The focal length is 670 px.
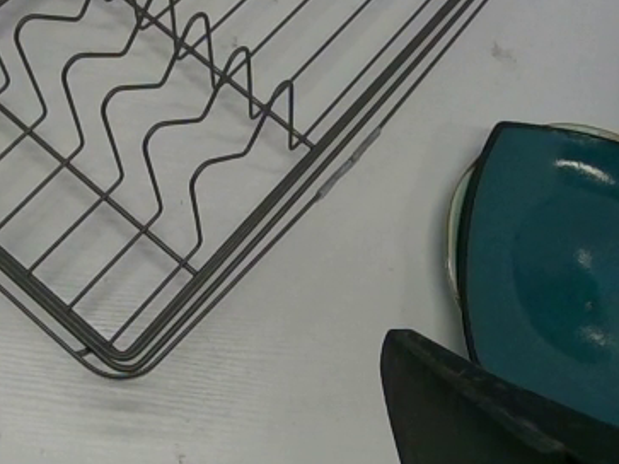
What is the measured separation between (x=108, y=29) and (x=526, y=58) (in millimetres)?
291

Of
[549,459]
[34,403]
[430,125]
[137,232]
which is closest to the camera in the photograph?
[549,459]

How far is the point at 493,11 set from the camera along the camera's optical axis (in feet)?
1.67

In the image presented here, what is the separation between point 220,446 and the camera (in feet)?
1.18

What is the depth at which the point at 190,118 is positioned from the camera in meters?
0.42

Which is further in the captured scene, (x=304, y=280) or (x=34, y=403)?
(x=304, y=280)

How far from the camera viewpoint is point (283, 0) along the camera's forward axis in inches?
18.37

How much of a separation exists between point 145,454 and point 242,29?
279 millimetres

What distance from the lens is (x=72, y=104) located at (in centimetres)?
39.6

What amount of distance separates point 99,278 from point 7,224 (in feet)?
0.21

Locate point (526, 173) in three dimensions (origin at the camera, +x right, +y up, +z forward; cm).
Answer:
(13.1, 3.5, 43.4)

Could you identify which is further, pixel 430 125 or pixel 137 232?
pixel 430 125

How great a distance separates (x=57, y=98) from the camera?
401mm

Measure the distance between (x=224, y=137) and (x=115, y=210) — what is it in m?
0.09

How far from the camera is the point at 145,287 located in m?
0.38

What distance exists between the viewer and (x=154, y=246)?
388mm

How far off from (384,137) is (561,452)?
1.249ft

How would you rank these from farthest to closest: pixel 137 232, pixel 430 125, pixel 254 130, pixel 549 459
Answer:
pixel 430 125, pixel 254 130, pixel 137 232, pixel 549 459

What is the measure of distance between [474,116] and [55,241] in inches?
11.37

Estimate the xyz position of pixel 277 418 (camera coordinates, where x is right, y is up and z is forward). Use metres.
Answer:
(-0.019, -0.106, 0.374)

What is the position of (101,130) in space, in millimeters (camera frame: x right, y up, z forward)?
(-129, 63, 402)

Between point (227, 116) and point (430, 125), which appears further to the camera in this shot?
point (430, 125)

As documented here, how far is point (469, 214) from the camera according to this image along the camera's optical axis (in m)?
0.41
